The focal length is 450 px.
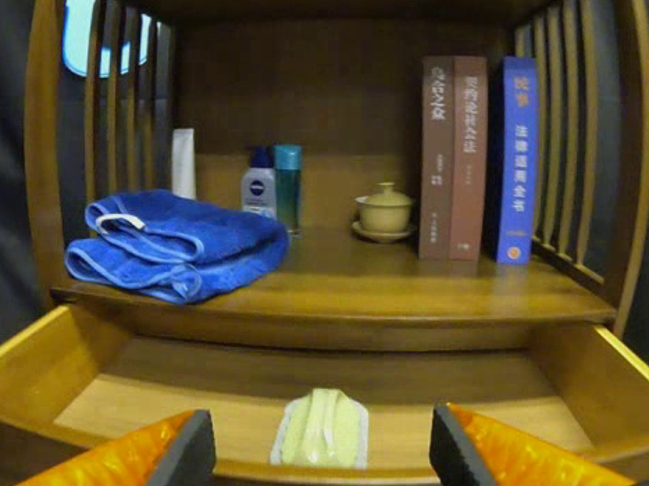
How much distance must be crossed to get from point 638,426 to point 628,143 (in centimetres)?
26.8

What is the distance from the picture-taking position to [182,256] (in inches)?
15.70

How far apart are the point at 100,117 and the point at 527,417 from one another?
59.1 centimetres

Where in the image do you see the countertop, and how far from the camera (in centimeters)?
(400, 283), 44.1 centimeters

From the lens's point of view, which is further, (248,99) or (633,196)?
(248,99)

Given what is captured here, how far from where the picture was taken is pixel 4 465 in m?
0.210

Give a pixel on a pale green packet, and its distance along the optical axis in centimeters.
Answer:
[321,429], 32.5 centimeters

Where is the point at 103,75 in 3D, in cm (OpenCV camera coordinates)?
(-27.3, -23.4, 47.8)

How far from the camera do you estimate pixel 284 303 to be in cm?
39.1

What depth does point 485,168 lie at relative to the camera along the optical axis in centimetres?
50.1

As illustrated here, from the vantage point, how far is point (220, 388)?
1.414ft

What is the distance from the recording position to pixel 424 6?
1.730 feet

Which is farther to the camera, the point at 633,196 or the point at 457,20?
the point at 457,20

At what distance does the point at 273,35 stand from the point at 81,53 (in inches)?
24.09

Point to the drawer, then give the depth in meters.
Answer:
[53, 374], 0.352 meters

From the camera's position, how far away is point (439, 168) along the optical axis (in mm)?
508

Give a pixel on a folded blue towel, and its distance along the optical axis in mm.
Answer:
(175, 245), 409 mm

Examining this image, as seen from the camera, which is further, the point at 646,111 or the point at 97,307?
the point at 97,307

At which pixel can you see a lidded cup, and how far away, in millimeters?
[384, 210], 591 millimeters

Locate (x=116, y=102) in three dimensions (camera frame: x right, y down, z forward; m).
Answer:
(-0.252, -0.193, 0.484)

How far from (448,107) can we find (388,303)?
0.273 meters

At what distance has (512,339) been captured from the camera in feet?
1.609
